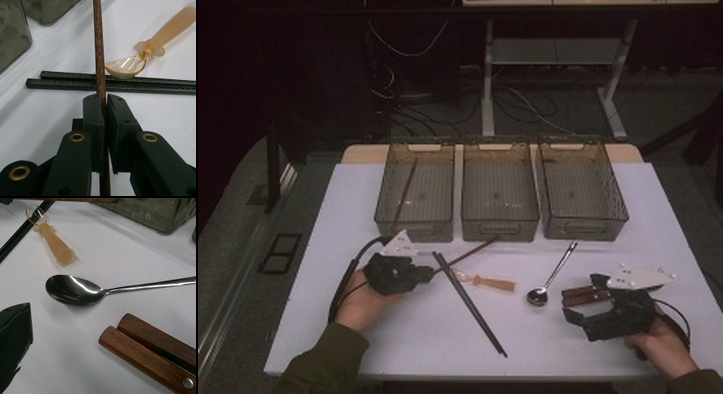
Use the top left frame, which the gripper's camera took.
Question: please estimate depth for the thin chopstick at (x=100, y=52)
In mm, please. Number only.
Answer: 116

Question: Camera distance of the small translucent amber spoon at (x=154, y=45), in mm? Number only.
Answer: 163

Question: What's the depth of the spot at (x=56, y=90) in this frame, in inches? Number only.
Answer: 5.6

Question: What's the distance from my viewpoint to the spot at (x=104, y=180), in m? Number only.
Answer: 0.086

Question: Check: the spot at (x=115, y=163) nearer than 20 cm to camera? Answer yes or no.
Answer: Yes.

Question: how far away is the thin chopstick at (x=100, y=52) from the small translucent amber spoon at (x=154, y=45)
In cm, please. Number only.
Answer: 7.0

